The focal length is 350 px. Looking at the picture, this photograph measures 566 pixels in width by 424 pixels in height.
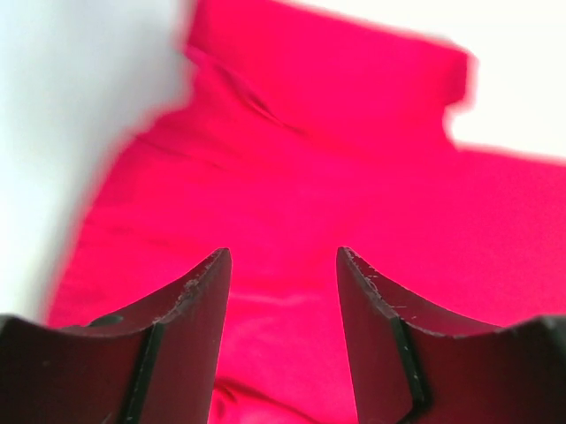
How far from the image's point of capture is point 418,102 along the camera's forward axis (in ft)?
0.74

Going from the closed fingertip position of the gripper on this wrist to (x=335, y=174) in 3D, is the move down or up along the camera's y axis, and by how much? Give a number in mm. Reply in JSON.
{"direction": "up", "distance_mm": 44}

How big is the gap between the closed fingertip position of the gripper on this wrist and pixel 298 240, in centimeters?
7.9

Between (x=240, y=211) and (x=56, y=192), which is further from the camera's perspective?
(x=240, y=211)

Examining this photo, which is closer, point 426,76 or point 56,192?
point 56,192

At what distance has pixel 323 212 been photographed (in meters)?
0.23

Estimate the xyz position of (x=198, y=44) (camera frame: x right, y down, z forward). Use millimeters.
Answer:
(-43, -84, 169)

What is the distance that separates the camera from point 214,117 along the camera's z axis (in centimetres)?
18.2

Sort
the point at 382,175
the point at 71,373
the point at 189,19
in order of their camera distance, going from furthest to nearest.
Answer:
the point at 382,175
the point at 189,19
the point at 71,373

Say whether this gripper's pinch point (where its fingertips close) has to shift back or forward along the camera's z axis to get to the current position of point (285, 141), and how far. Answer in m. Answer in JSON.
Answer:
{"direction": "forward", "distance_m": 0.054}

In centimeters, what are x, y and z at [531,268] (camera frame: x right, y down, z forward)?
(23.5, 5.1, 32.8)

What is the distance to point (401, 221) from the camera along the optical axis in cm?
25.3

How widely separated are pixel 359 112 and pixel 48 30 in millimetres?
163

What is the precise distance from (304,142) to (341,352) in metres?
0.17

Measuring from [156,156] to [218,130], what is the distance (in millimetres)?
35

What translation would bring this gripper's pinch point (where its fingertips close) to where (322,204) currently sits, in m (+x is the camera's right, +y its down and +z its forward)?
(0.025, -0.024, 0.075)

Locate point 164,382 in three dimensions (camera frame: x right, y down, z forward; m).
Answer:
(-0.025, 0.034, 0.070)

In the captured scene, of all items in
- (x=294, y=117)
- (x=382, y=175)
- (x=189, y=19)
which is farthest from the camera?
(x=382, y=175)

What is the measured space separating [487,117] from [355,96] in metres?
0.11

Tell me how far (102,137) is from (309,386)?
23.2 cm

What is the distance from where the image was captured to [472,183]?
0.868 feet

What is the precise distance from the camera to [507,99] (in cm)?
24.6

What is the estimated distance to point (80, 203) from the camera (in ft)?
0.57

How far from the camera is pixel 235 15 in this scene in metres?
0.17

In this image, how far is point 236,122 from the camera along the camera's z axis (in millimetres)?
189

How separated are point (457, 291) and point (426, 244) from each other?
68 mm

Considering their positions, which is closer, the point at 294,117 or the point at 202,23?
the point at 202,23
